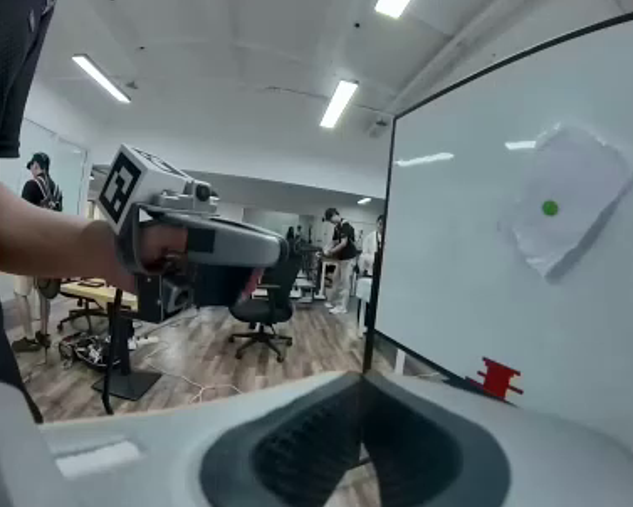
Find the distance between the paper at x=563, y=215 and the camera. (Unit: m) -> That's 0.37 meters.
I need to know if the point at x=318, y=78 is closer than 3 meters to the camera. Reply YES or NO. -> NO.
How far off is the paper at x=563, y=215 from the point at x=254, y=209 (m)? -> They're about 5.90 meters apart.
